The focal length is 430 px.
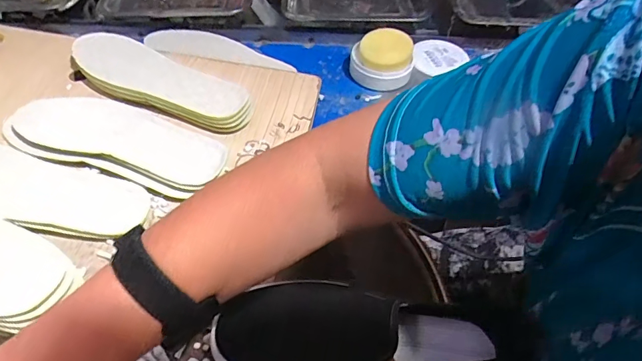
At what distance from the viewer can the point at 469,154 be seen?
0.724ft

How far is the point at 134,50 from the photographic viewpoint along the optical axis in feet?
1.90

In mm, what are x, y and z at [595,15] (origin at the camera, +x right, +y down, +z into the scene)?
(123, -74, 192)

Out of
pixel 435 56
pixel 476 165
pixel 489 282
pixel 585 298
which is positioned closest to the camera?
pixel 476 165

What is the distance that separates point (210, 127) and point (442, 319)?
34.6cm

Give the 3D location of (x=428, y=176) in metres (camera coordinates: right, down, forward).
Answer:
(0.059, -0.002, 0.233)

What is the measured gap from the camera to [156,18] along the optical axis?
0.76 meters

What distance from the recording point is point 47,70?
0.63m

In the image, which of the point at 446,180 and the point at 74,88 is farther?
the point at 74,88

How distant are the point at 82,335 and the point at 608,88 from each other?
28.7cm

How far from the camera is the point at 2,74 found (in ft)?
2.02

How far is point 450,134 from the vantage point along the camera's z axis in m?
0.22

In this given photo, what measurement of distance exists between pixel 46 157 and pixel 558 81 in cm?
50.0

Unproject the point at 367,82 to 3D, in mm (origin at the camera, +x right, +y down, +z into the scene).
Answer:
(77, -163, 708)

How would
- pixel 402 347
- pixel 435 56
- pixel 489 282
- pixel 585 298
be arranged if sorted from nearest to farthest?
pixel 585 298 → pixel 402 347 → pixel 489 282 → pixel 435 56

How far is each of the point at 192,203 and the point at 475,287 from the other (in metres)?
0.41

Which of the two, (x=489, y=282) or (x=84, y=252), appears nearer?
(x=84, y=252)

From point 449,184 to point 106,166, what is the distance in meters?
0.39

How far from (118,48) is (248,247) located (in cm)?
45.1

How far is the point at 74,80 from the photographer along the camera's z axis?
0.59 meters

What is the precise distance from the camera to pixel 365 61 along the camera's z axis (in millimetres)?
712

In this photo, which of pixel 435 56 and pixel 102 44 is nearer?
pixel 102 44

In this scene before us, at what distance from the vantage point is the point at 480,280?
544 millimetres
